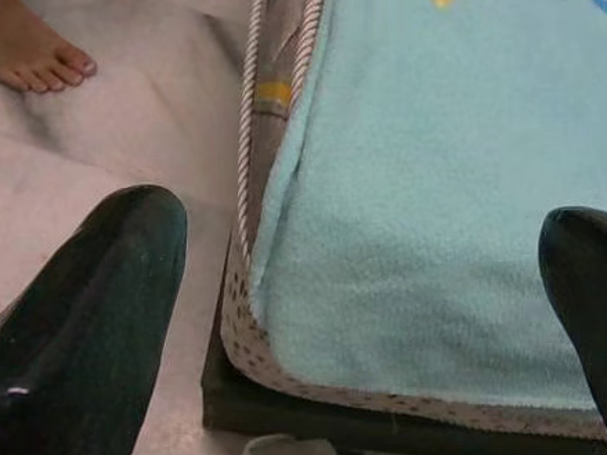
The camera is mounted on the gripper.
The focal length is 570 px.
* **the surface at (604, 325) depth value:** 8.1 cm
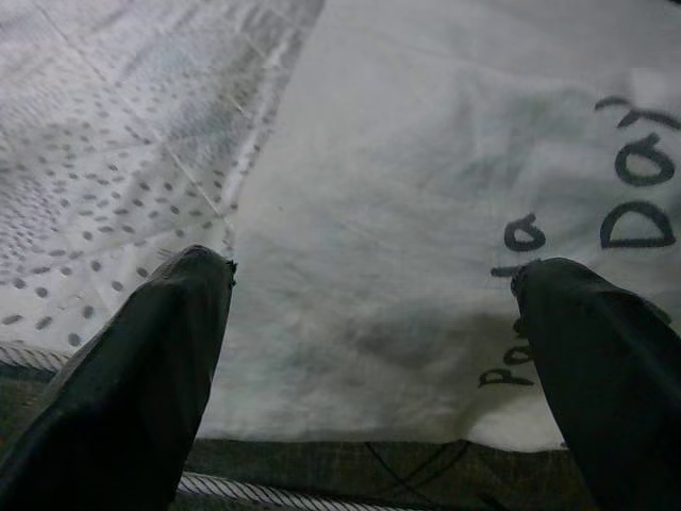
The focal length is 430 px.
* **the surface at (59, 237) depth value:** 27.7 cm
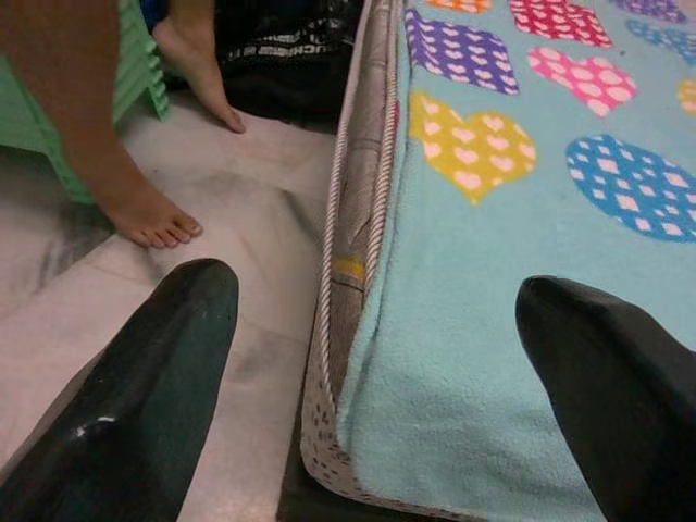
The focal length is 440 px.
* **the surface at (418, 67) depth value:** 42.0 cm
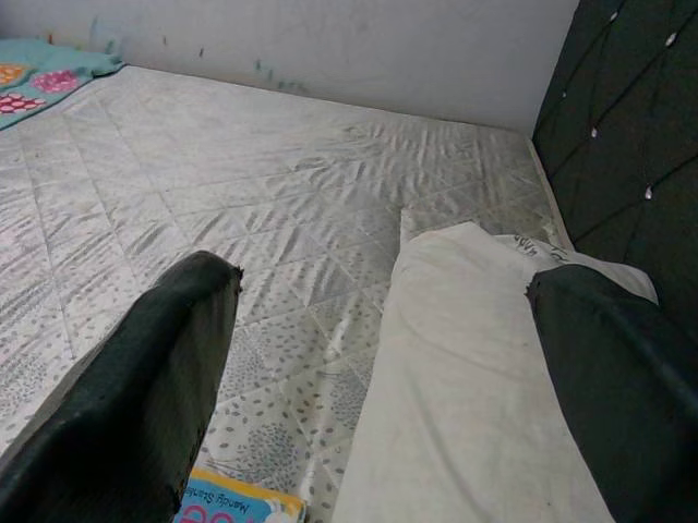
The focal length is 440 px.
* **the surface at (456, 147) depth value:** 114.3 cm
